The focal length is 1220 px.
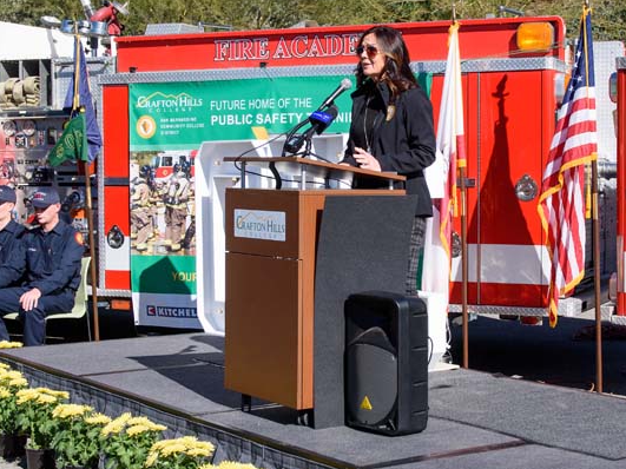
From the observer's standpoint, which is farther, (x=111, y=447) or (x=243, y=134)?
(x=243, y=134)

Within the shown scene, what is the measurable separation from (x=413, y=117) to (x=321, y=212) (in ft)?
3.07

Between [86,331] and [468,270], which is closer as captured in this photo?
[468,270]

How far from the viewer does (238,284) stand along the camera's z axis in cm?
633

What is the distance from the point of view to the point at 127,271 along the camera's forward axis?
1094 cm

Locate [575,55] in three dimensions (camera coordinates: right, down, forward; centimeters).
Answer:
(186, -126, 851)

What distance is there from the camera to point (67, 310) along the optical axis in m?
10.4

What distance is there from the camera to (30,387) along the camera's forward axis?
8346 millimetres

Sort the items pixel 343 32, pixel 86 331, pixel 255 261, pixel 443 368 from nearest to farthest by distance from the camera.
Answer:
pixel 255 261
pixel 443 368
pixel 343 32
pixel 86 331

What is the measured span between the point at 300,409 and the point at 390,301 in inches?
27.9

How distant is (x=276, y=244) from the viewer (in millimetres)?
5910

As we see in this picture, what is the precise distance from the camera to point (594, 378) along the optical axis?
10.1 meters

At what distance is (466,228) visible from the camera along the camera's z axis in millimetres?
9278

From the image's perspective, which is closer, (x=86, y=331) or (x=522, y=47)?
(x=522, y=47)

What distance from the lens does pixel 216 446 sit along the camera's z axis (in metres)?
6.29

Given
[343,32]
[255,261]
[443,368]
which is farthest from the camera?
[343,32]

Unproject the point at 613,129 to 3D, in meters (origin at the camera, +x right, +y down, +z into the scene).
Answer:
(2.62, -0.92, 10.51)

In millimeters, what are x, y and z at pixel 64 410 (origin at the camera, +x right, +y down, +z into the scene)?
(-1380, 980, 6918)

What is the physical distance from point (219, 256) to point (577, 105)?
271 cm

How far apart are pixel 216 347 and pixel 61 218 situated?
3298 mm

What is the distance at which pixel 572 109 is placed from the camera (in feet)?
27.3

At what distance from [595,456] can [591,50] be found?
3613 mm

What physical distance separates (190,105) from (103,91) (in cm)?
103
